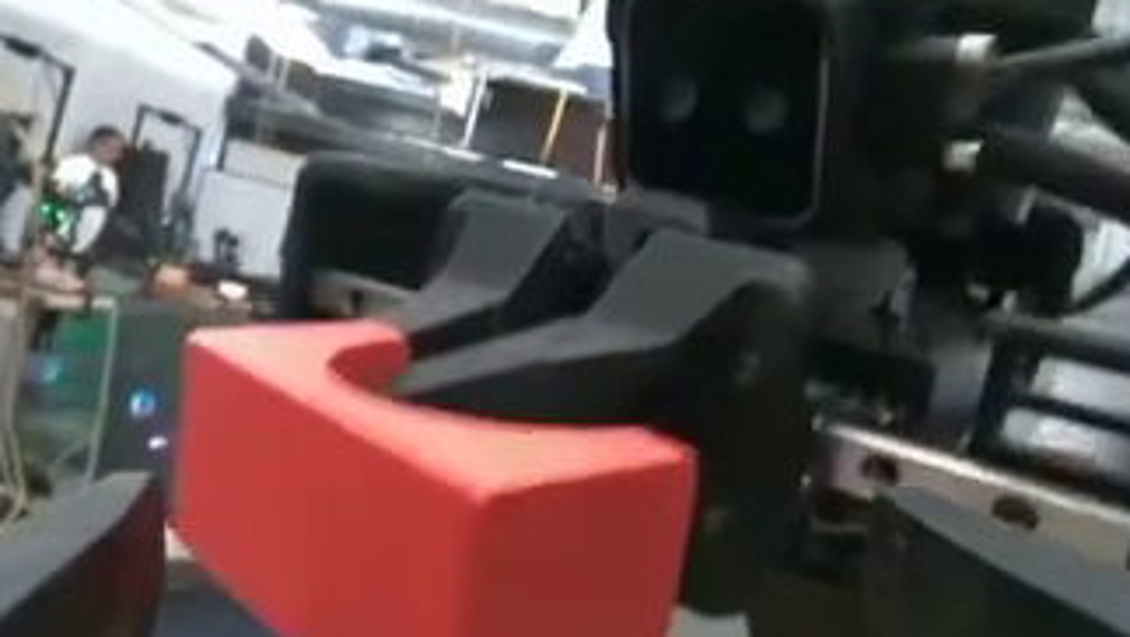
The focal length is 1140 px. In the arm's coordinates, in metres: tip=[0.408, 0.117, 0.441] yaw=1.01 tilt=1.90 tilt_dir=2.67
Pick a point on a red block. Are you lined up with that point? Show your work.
Red block: pixel (446, 544)
Where the gripper would land if it went straight down: (533, 541)
Offset right in the image ~ -0.009 m
Offset up in the image ~ -0.004 m
Image right, in the arm's axes = (cos(yaw), sin(yaw)) = (cos(1.01), sin(1.01)) = (0.532, 0.847)
Image up, in the arm's axes = (-sin(yaw), cos(yaw)) = (-0.847, 0.532)
Move = offset right * image right + offset up * image up = -0.009 * (0.532, 0.847) + (-0.004) * (-0.847, 0.532) = (-0.001, -0.010) m
Target = tip + move = (0.408, 0.117) + (-0.001, -0.010) = (0.407, 0.107) m
Distance to move = sqrt((-0.001)**2 + (-0.010)**2) = 0.010 m
Lined up (within 0.02 m)? 0.010 < 0.02, so yes
